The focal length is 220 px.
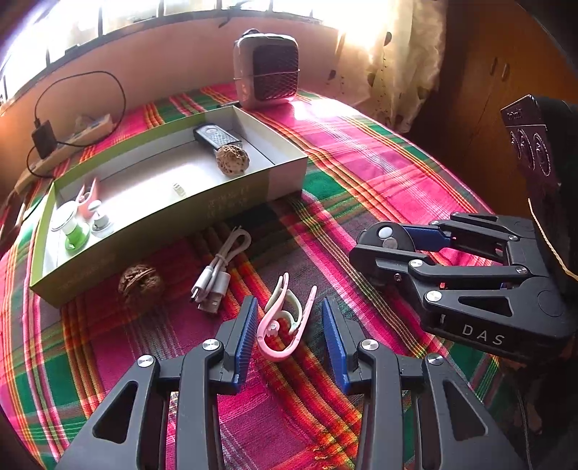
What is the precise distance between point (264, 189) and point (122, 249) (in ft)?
0.368

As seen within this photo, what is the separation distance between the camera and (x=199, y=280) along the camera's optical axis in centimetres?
11.5

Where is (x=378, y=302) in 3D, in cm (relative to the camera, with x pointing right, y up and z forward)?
(6.0, -3.7, 13.7)

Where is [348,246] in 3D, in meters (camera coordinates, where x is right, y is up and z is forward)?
(0.044, -0.001, 0.162)

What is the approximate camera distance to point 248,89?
0.892 ft

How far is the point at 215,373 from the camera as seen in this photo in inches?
2.62

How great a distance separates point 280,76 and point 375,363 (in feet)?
1.242

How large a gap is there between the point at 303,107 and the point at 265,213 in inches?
11.24

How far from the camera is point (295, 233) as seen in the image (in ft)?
0.538

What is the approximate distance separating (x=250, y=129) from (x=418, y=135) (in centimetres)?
86.1

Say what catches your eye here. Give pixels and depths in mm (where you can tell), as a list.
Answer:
- white cable [219,268]
- black remote [215,136]: 199 mm
- green-based spool [72,231]
- pink clip [284,325]: 123 mm
- loose walnut [140,280]: 105 mm
- green open box [231,203]: 153 mm

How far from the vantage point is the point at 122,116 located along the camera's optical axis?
313 mm

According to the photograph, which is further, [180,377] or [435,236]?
[435,236]

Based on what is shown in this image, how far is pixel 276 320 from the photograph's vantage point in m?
0.124

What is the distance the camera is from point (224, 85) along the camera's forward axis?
0.422m

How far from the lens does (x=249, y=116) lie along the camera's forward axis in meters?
0.211

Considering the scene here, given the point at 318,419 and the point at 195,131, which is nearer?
the point at 318,419

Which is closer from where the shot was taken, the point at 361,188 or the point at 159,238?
the point at 159,238
